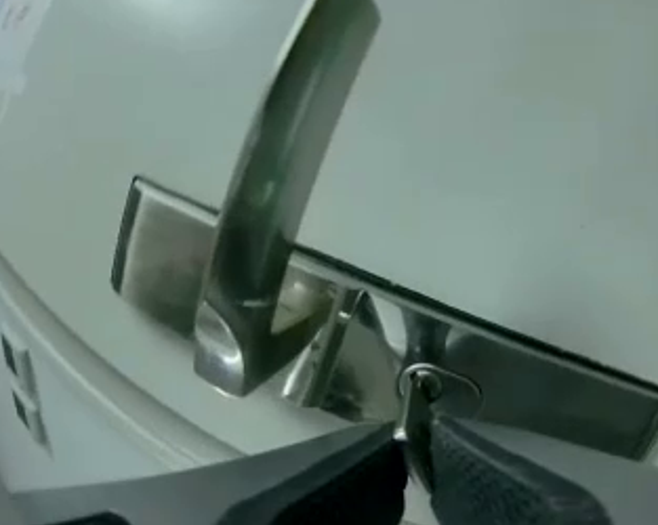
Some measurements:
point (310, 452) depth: 8.0 centimeters.
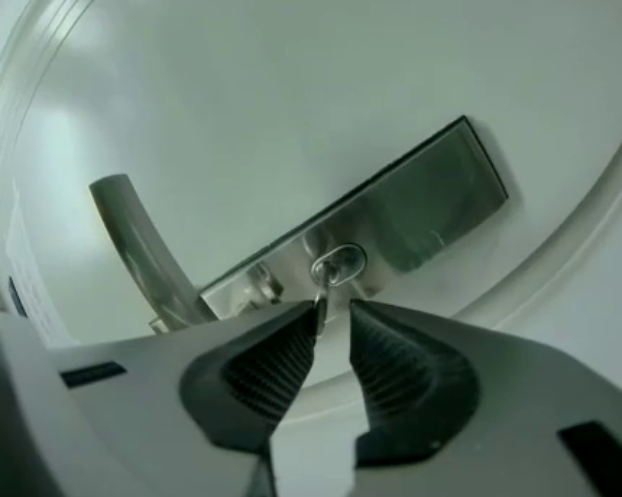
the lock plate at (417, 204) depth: 13.9 centimeters.
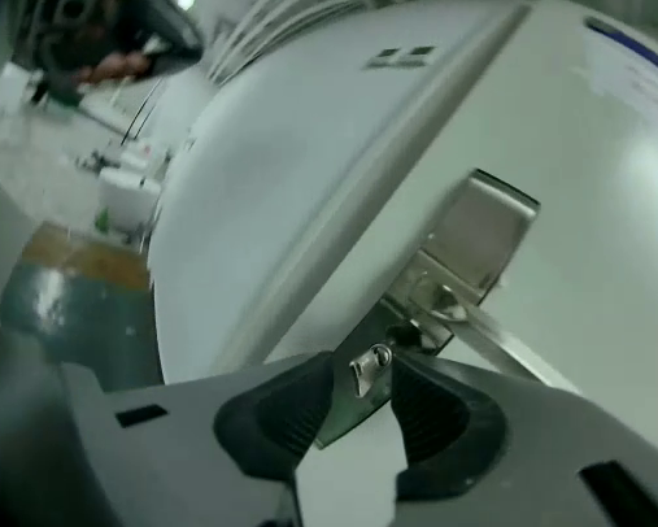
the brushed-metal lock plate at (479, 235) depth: 12.9 centimeters.
